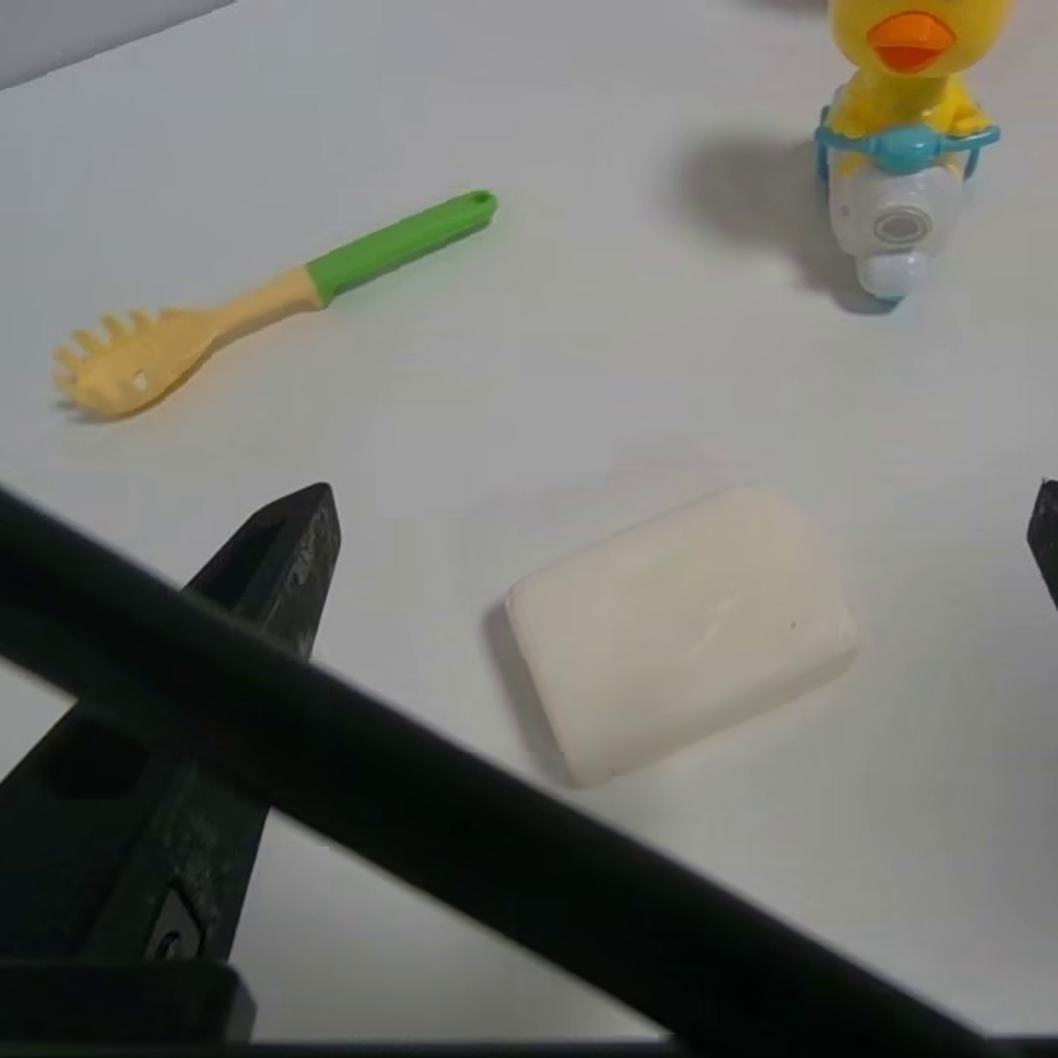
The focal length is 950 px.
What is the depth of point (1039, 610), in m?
0.267
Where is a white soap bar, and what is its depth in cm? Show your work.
Location: (686, 626)
Edge pixels: (539, 690), (826, 563)
Size in pixels = √((826 - 539)² + (690 - 563)²) = 314 px
Physical size ≈ 8.4 cm
Distance from the camera = focal length · physical size / size in pixels = 950 · 8.4 / 314 = 25.4 cm
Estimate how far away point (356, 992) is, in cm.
24.8
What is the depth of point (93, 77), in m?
0.459
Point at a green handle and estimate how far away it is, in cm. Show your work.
Location: (457, 218)
Edge pixels: (316, 284), (493, 195)
Size in pixels = √((493 - 316)² + (284 - 195)²) = 198 px
Physical size ≈ 7.6 cm
Distance from the camera = focal length · physical size / size in pixels = 950 · 7.6 / 198 = 36.5 cm
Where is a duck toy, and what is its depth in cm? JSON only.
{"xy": [901, 137], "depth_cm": 28.5}
